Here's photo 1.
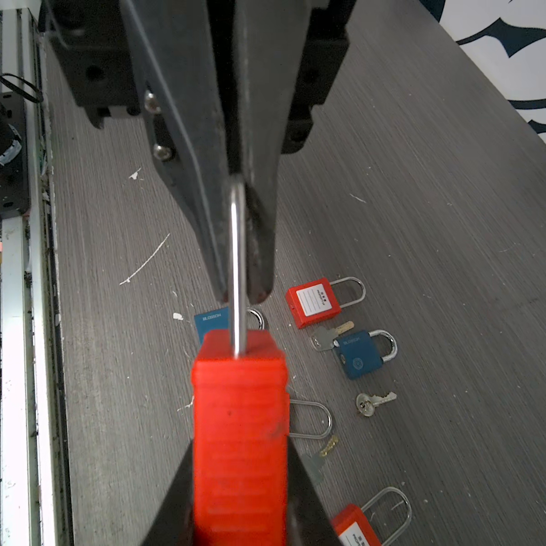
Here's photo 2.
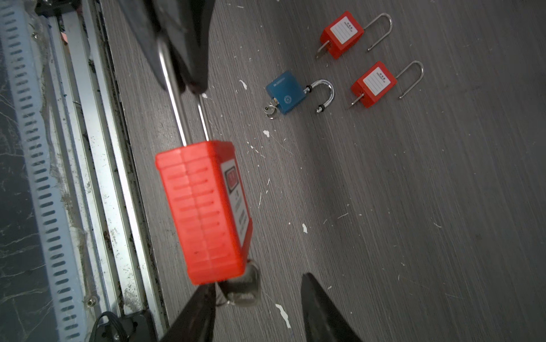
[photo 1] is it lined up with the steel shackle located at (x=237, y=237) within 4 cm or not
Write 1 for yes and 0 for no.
0
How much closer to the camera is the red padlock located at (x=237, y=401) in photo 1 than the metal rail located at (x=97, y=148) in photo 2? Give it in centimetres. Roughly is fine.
20 cm
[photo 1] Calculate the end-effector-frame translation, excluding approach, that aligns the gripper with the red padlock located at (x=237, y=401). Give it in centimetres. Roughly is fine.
Right: 0 cm, up: 4 cm
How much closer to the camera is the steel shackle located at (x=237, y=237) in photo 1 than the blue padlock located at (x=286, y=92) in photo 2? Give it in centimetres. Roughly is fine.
19 cm
